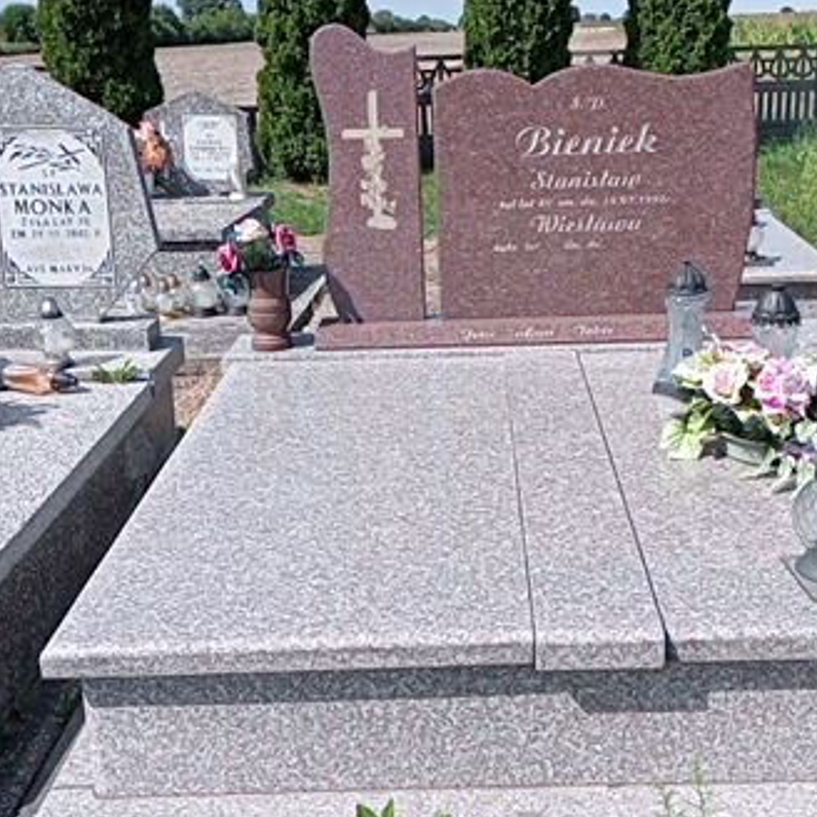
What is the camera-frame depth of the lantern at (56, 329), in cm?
380.8
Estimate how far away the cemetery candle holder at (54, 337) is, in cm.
380.8
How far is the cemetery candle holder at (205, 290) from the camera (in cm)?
580.0
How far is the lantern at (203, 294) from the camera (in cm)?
580.0
